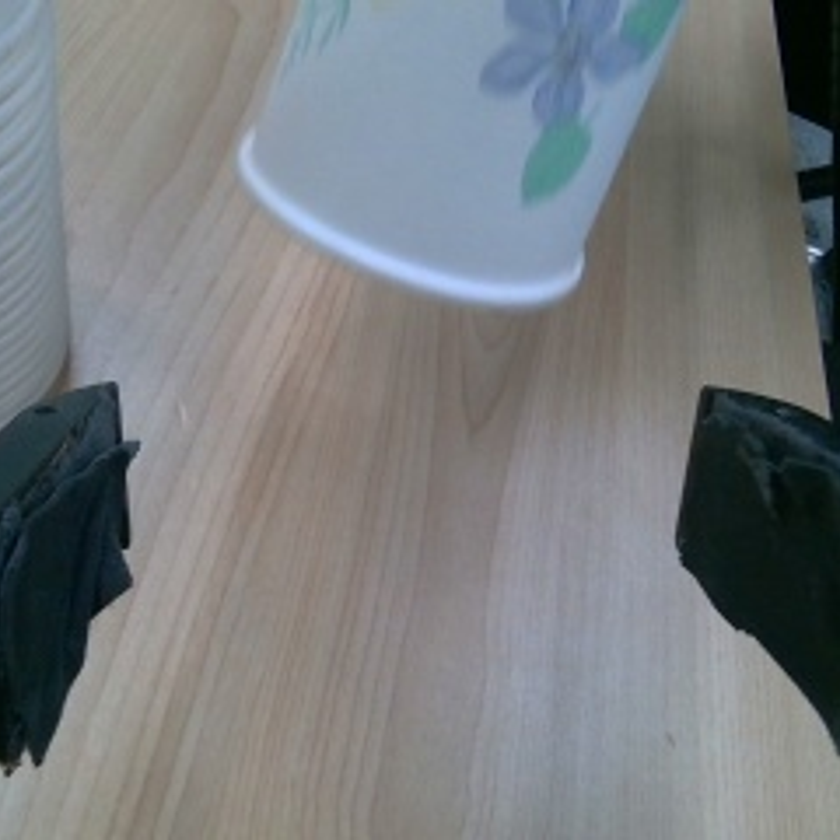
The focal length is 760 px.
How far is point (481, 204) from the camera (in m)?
0.116
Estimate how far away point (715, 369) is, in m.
0.260
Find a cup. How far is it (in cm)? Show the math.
Location: (435, 145)
Endpoints: (285, 43), (614, 171)
Apparent size = sqrt((614 - 285)**2 + (171 - 43)**2) = 353 px
Physical size ~ 5.6 cm
Distance from the camera = focal length * physical size / apparent size = 760 * 5.6 / 353 = 12.1 cm
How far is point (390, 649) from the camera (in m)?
0.185
